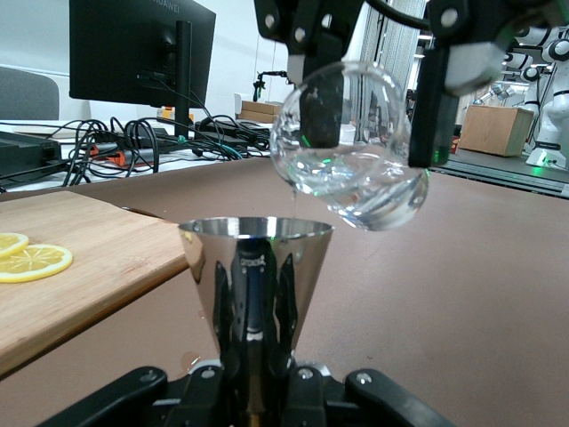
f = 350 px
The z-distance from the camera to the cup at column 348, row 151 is 17.5 cm.
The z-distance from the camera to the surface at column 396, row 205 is 17.7 cm.
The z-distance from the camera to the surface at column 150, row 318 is 25.9 cm.
